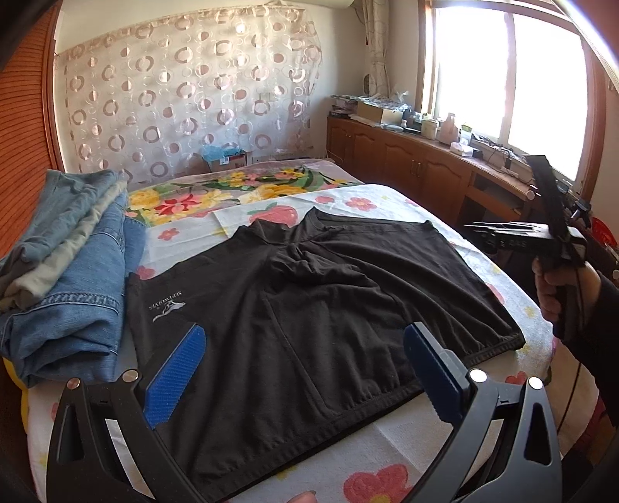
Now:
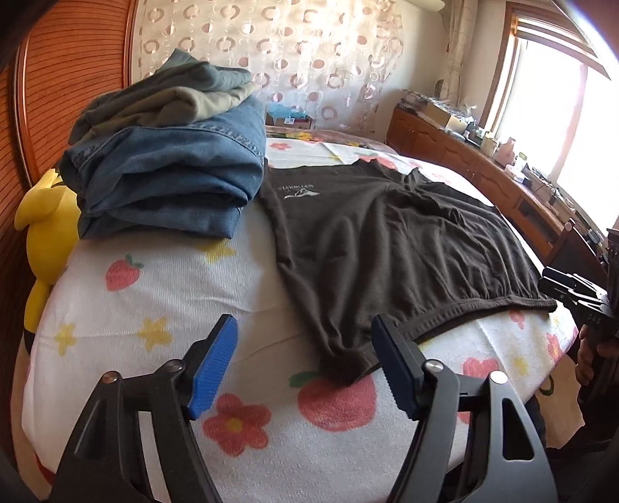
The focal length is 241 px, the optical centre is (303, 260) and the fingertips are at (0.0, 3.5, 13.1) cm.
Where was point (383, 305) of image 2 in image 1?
[229, 443]
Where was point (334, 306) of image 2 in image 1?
[177, 453]
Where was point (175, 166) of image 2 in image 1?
[47, 342]
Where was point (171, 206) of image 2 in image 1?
[63, 365]
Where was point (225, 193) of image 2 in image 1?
[89, 351]
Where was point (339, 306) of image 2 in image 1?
[183, 452]
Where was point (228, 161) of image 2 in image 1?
[76, 329]
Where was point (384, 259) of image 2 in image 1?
[236, 385]
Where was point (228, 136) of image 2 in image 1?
[69, 302]
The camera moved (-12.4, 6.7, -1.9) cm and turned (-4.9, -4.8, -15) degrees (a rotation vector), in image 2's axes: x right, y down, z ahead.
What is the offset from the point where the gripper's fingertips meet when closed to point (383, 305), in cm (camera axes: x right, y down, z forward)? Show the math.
In image 1: (229, 443)
Lens distortion: too large to triangulate
Depth by eye ≈ 15.7 cm
Right of the camera ≈ 5.6 cm
Down from the camera ≈ 3.1 cm
From the fingertips = (right, down, depth) - fingertips = (5.6, 3.1, 15.7) - (0.0, 3.5, 13.1) = (5.6, -0.4, 2.6) cm
Would the fingertips close on that exact spot? no
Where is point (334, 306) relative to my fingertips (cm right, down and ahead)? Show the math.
In image 1: (177, 453)
Lens distortion: too large to triangulate
Depth by eye ≈ 15.0 cm
Right of the camera = (x - centre x) × depth / focal length = (334 - 303) × 15.0 / 241 = 1.9 cm
Down from the camera = (y - centre y) × depth / focal length = (306 - 260) × 15.0 / 241 = 2.9 cm
From the fingertips = (right, down, depth) - fingertips = (1.9, 2.9, 15.0) - (0.0, 3.5, 13.1) = (1.9, -0.6, 1.9) cm
Would the fingertips close on that exact spot? no
